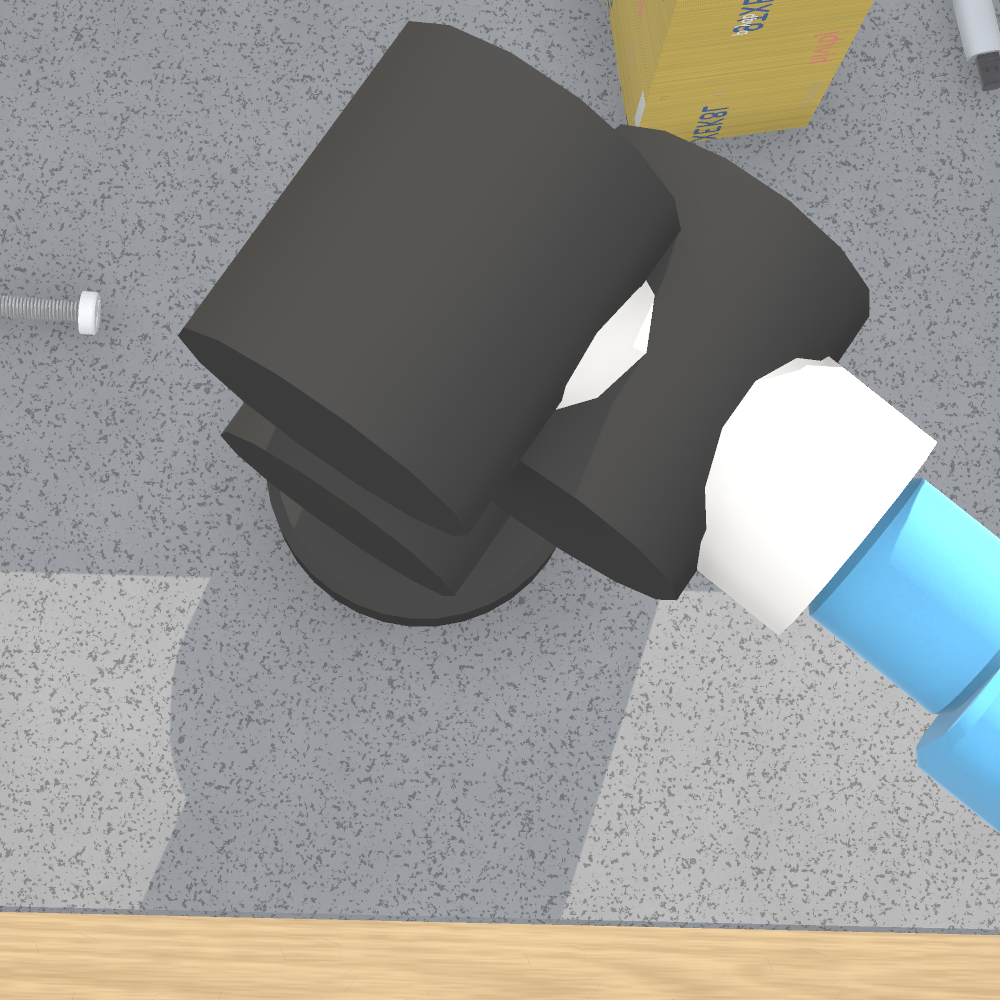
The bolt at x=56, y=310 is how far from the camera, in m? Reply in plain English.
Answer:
Looking through the camera, the bolt at x=56, y=310 is about 0.801 m away.
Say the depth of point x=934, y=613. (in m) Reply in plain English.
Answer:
The camera is separated from point x=934, y=613 by 0.545 m.
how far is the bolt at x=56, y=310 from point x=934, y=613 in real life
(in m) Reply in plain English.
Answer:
A straight line from point x=934, y=613 to the bolt at x=56, y=310 would be 0.378 m long.
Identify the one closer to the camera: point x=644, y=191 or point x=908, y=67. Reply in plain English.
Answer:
Weighing point x=644, y=191 against point x=908, y=67 for camera distance, the nearer is point x=644, y=191.
